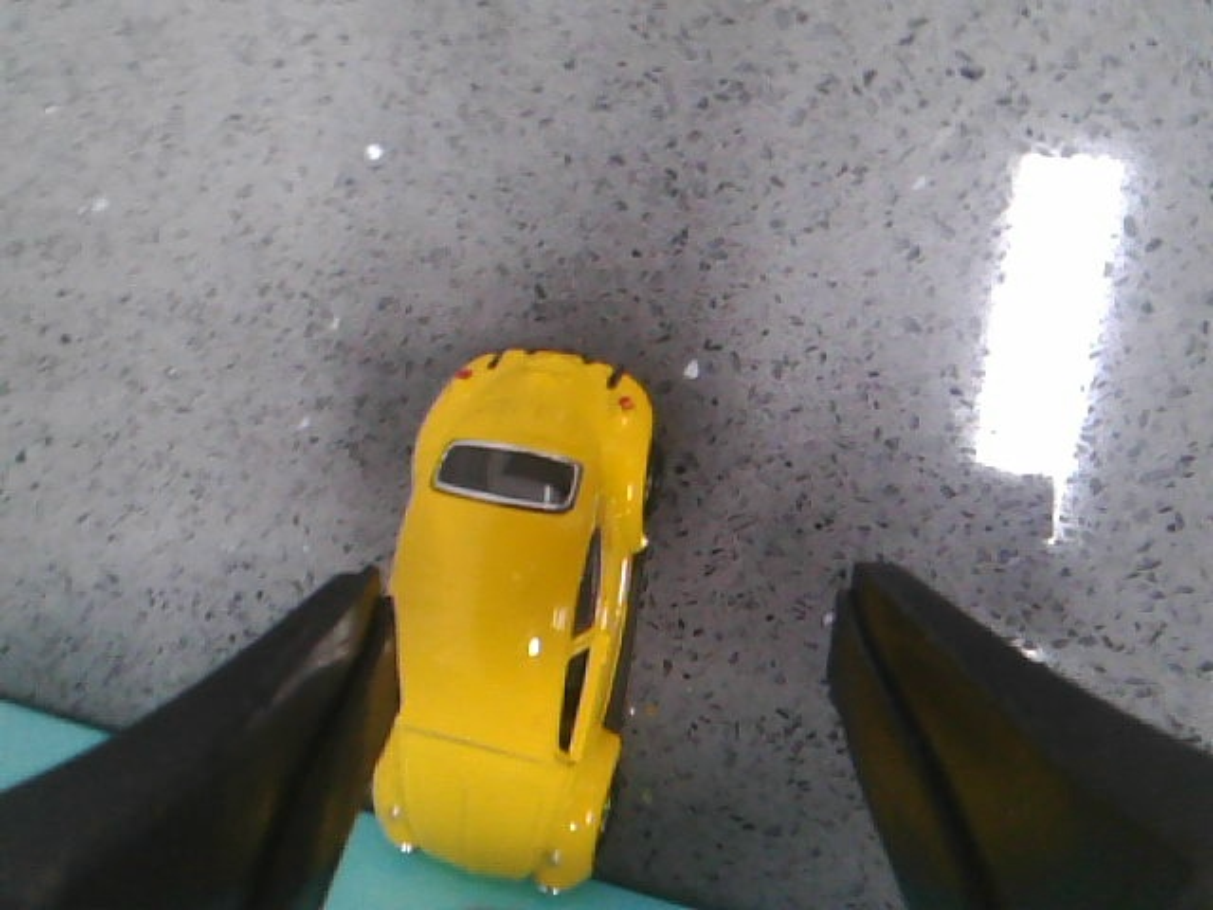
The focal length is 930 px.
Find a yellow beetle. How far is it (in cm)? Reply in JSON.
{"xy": [520, 545], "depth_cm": 15.9}
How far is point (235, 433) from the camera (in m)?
0.209
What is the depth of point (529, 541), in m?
0.159
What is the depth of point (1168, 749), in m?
0.071
